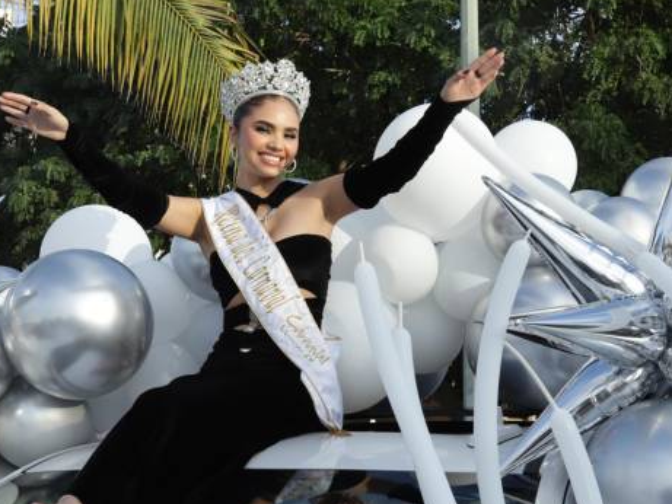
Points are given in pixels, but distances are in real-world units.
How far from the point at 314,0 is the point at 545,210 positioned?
30.6 ft

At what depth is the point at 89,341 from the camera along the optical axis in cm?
312

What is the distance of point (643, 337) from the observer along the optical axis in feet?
7.30

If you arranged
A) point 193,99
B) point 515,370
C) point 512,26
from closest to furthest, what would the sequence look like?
point 515,370
point 193,99
point 512,26

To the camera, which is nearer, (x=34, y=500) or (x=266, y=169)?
(x=34, y=500)

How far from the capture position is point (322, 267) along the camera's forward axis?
3.05 m

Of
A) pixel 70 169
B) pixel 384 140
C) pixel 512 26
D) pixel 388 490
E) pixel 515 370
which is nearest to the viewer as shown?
pixel 388 490

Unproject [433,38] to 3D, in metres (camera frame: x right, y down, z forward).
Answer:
(0.95, -2.09, 11.55)

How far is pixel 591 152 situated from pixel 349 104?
2.58 m

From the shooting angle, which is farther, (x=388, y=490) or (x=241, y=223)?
(x=241, y=223)

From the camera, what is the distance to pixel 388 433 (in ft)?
8.31

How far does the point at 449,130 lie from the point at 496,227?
0.30 meters

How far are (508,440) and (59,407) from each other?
5.19 feet

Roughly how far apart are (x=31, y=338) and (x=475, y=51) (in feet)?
20.6

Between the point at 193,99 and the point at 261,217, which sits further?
the point at 193,99

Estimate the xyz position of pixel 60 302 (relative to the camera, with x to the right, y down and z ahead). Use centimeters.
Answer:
(-74, 14, 315)

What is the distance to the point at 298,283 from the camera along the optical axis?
3.01m

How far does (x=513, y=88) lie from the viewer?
11938mm

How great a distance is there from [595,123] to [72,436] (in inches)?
331

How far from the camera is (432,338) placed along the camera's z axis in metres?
3.43

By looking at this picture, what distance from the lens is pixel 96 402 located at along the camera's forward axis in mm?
3486

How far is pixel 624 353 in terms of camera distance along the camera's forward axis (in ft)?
7.32

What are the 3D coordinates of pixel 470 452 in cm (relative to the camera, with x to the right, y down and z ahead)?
(26, 39, 231)
